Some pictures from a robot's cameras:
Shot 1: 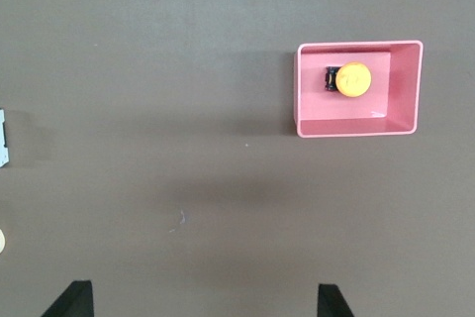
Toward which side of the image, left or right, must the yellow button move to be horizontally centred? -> left
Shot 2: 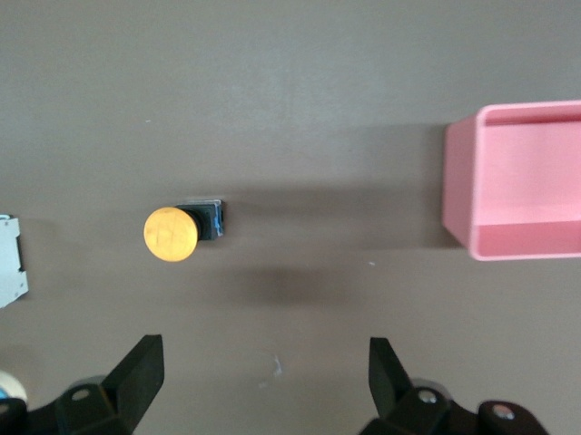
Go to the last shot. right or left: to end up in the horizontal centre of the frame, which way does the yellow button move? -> right
